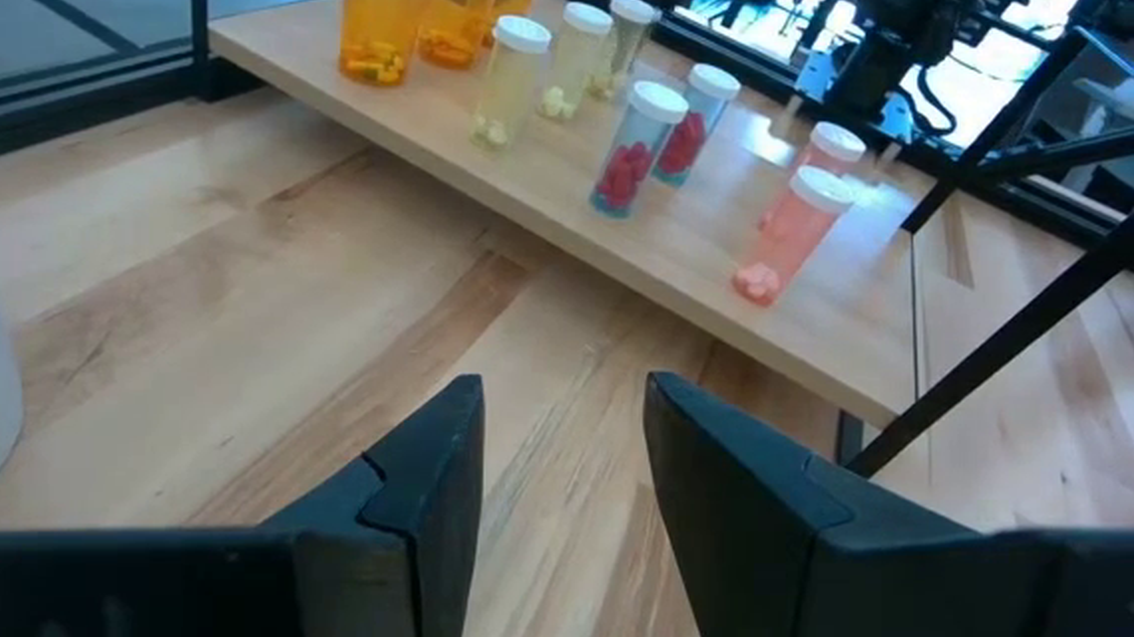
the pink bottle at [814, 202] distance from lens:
264 mm
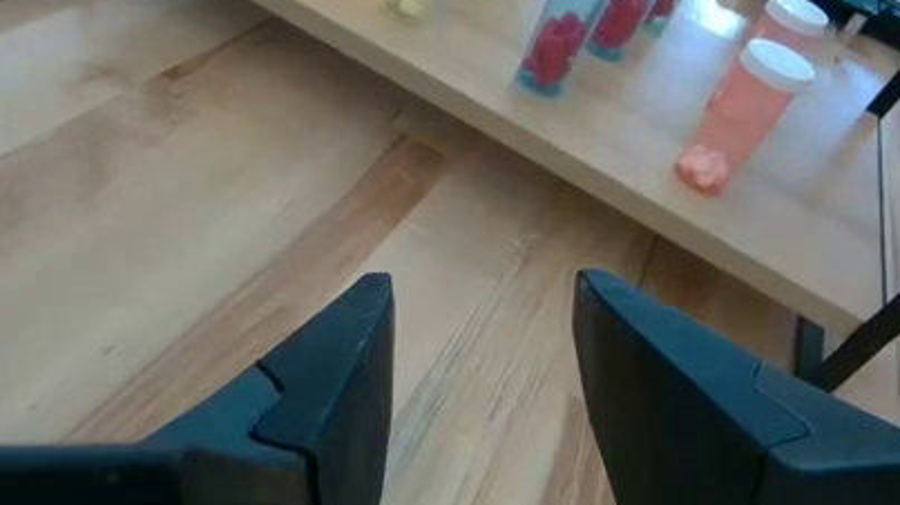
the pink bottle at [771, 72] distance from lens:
263 mm
